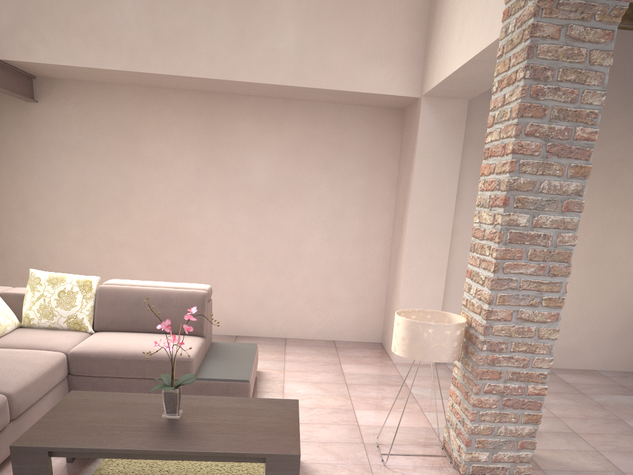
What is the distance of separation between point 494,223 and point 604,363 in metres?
3.33

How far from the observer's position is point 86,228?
5.67 m

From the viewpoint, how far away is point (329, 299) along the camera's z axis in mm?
5813

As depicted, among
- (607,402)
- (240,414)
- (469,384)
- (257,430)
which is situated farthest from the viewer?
(607,402)

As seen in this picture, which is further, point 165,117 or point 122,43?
point 165,117

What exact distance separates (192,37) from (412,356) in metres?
3.26

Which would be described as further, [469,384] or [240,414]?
[469,384]

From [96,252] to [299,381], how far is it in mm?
2561

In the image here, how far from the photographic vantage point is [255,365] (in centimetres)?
414

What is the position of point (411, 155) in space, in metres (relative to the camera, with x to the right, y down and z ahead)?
(0.82, -0.68, 5.20)

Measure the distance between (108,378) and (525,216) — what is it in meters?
2.67

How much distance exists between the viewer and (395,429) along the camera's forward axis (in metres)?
3.49

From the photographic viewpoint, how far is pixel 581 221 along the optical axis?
5.17 metres

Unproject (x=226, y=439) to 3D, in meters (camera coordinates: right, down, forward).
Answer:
(-0.41, 0.88, 2.40)

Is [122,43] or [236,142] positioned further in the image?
[236,142]

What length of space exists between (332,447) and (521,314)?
1.31 m

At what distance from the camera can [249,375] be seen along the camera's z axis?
374 centimetres

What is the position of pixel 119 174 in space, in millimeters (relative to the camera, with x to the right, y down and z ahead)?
(-1831, -554, 5650)

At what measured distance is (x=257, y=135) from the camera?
18.6ft

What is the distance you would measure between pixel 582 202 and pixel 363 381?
91.1 inches

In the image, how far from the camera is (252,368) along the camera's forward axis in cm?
396

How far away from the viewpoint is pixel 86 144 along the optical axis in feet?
18.5

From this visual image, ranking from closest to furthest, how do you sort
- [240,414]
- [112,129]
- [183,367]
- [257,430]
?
[257,430], [240,414], [183,367], [112,129]
